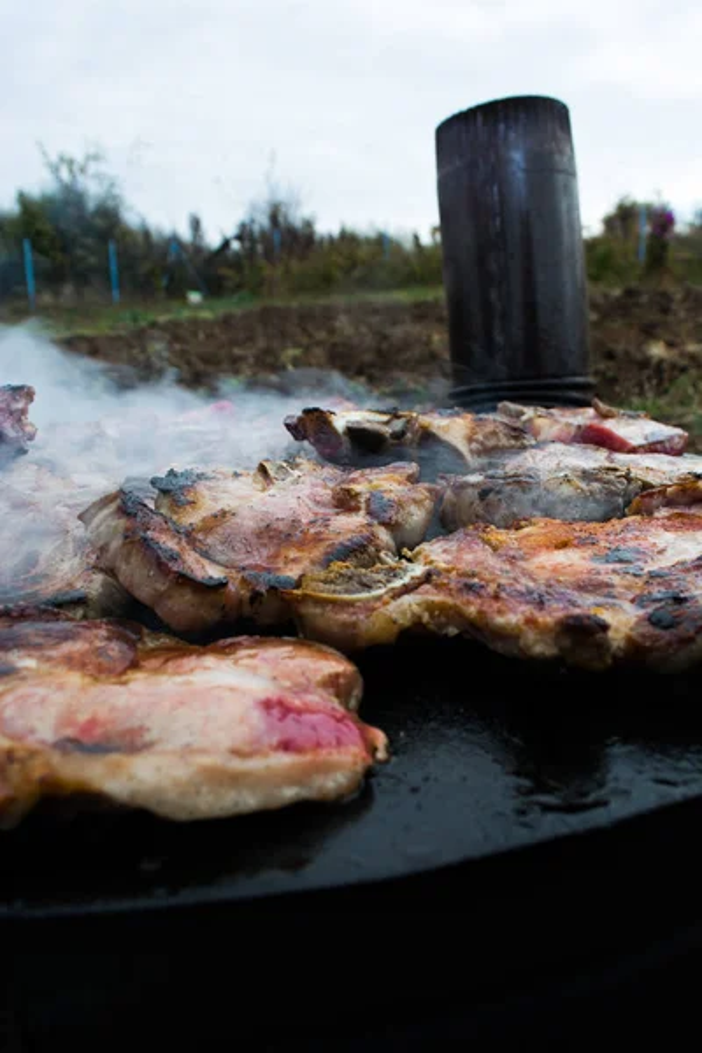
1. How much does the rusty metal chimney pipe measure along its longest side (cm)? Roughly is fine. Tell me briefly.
I'd guess 24 cm.
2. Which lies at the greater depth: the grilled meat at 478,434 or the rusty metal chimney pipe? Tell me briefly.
The rusty metal chimney pipe, it's more distant.
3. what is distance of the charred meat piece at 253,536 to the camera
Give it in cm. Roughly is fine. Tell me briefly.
The charred meat piece at 253,536 sits about 48 cm away.
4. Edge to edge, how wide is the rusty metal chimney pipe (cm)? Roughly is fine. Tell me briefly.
It's about 11 cm across.
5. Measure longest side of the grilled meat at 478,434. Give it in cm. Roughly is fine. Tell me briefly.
Looks like 22 cm.
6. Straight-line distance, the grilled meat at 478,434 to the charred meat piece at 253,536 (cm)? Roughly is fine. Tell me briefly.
Just about 19 cm.
